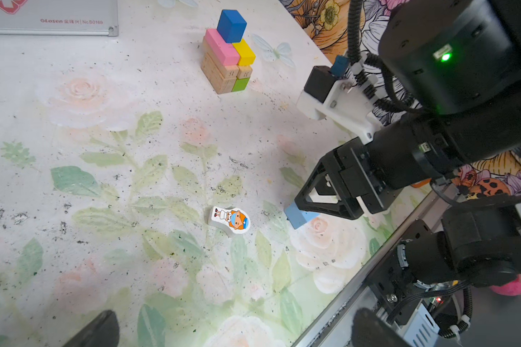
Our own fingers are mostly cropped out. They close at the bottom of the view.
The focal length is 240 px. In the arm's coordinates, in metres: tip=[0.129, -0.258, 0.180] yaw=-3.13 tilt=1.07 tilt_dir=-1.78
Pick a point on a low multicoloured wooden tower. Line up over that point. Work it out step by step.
Low multicoloured wooden tower: pixel (230, 57)
Where the gripper would land: (169, 341)
Error right in the image ≈ 0.034 m
Error up in the image ≈ 0.344 m
Image right, in the arm's axes = (cos(yaw), sin(yaw)) = (cos(-3.13), sin(-3.13)) = (-1.000, -0.012)
Image up, in the arm's axes = (-sin(yaw), cos(yaw)) = (0.012, -1.000)
Move = error right × image right + error up × image up = 0.034 × (-1.000, -0.012) + 0.344 × (0.012, -1.000) = (-0.030, -0.344) m
Goal = tip + move = (0.129, -0.258) + (-0.030, -0.344) = (0.099, -0.602) m
Length of the move = √((-0.030)² + (-0.344)²) = 0.345 m
Lined up already (within 0.02 m)? 0.345 ≥ 0.02, so no
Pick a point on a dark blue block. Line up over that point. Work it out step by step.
Dark blue block: pixel (232, 23)
Where the gripper would land: (169, 341)
Error right in the image ≈ 0.026 m
Error up in the image ≈ 0.374 m
Image right, in the arm's axes = (cos(yaw), sin(yaw)) = (cos(-3.13), sin(-3.13)) = (-1.000, -0.012)
Image up, in the arm's axes = (-sin(yaw), cos(yaw)) = (0.012, -1.000)
Move = error right × image right + error up × image up = 0.026 × (-1.000, -0.012) + 0.374 × (0.012, -1.000) = (-0.022, -0.374) m
Goal = tip + move = (0.129, -0.258) + (-0.022, -0.374) = (0.107, -0.632) m
Length of the move = √((-0.022)² + (-0.374)²) = 0.375 m
Lined up already (within 0.02 m)? 0.375 ≥ 0.02, so no
